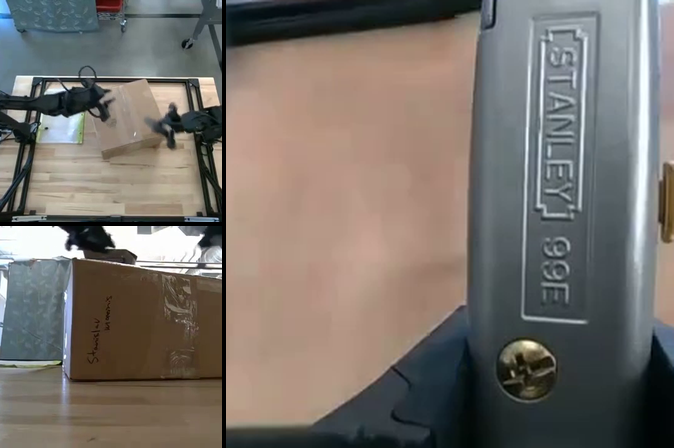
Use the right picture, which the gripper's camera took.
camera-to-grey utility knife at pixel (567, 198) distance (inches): 2.9
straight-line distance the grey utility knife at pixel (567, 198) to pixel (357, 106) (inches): 20.4
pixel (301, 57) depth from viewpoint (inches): 25.0
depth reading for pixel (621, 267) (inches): 2.8
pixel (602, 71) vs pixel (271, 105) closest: pixel (602, 71)
